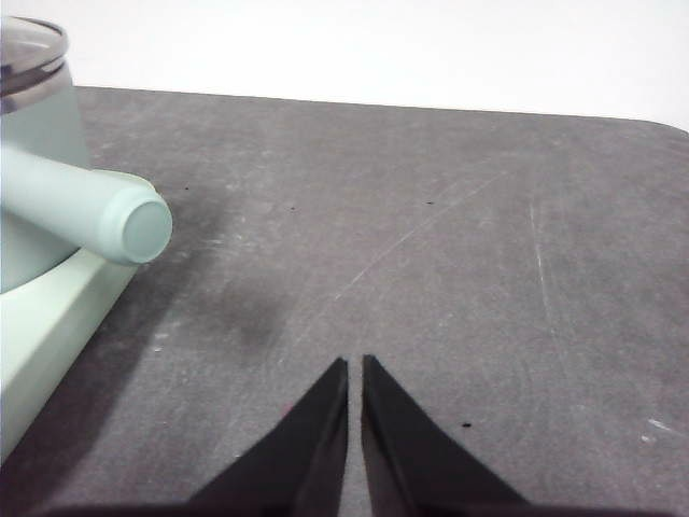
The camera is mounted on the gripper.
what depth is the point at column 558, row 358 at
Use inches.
Roughly 11.4in

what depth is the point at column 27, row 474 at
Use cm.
Roughly 21.2cm

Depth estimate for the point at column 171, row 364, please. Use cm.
Roughly 27.0cm

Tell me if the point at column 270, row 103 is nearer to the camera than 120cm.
Yes

